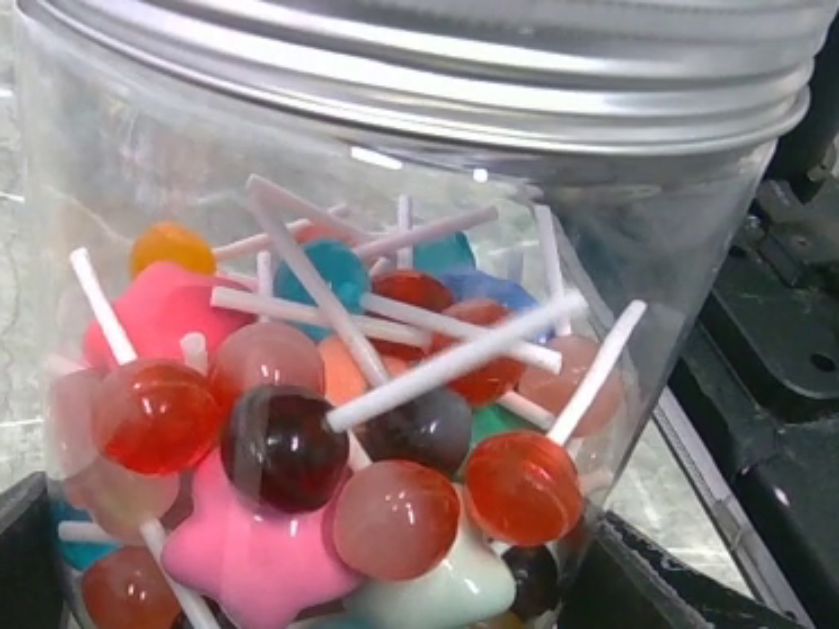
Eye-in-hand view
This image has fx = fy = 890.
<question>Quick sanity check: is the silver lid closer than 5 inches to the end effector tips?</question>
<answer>yes</answer>
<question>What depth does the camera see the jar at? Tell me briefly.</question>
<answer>2.7 inches.</answer>
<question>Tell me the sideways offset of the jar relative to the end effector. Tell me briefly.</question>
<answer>Roughly 0.4 inches right.</answer>
